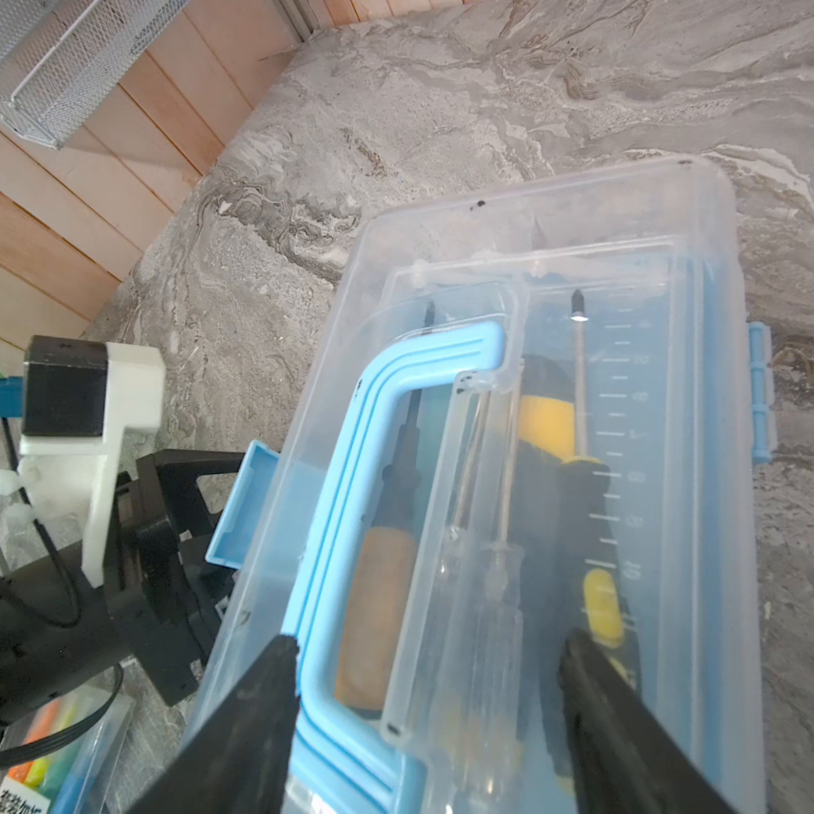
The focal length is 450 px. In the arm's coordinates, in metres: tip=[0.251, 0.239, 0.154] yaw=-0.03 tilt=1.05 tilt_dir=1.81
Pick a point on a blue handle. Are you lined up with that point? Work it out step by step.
Blue handle: pixel (342, 739)
Going straight down, the gripper lands at: (553, 668)
Offset right in the picture ≈ -0.028 m
Offset up in the picture ≈ -0.016 m
Picture right, in the arm's axes = (cos(yaw), sin(yaw)) = (cos(-0.03), sin(-0.03)) = (1.000, -0.030)
Picture up, in the arm's axes = (-sin(yaw), cos(yaw)) = (0.030, 1.000)
Move = offset right * picture right + offset up * picture up = -0.028 * (1.000, -0.030) + (-0.016) * (0.030, 1.000) = (-0.028, -0.015) m
Goal = tip + move = (0.251, 0.239) + (-0.028, -0.015) = (0.223, 0.224) m
Distance to move = sqrt((-0.028)^2 + (-0.015)^2) = 0.032 m
Lined up (within 0.02 m)? 0.032 >= 0.02, so no
